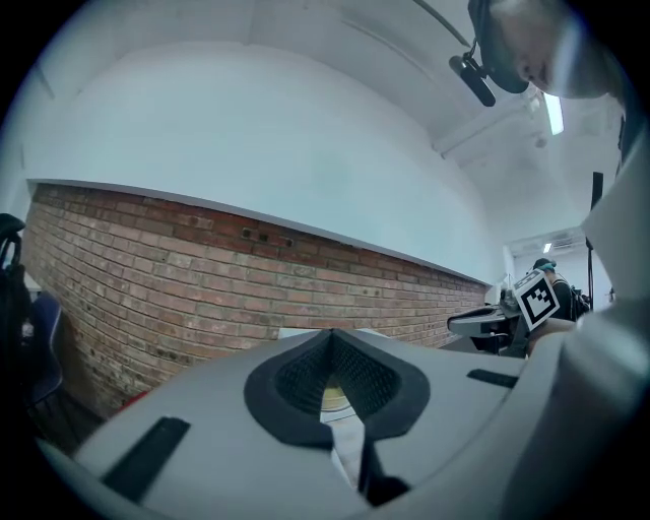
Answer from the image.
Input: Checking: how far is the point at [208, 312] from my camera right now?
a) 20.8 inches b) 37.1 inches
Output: a)
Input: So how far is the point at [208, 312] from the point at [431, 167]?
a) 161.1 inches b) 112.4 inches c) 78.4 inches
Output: c)
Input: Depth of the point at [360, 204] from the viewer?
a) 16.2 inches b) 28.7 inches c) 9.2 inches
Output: b)
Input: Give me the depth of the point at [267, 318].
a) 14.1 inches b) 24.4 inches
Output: b)
